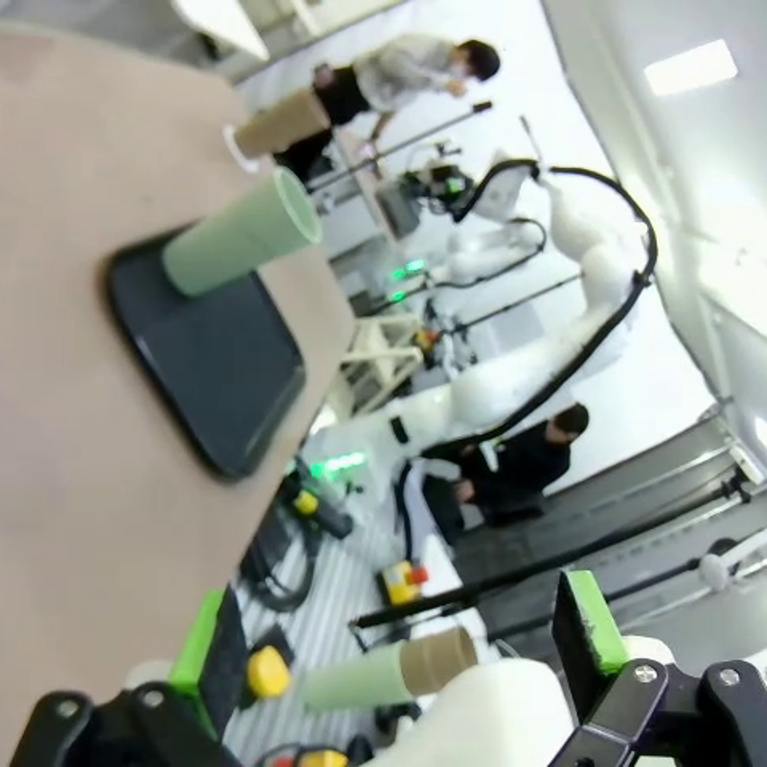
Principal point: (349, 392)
Where in 3D space is the green cup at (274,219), relative to the camera? Use the camera axes x right, y down, z forward and give the answer in cm. (-7.7, -17.0, 55.0)
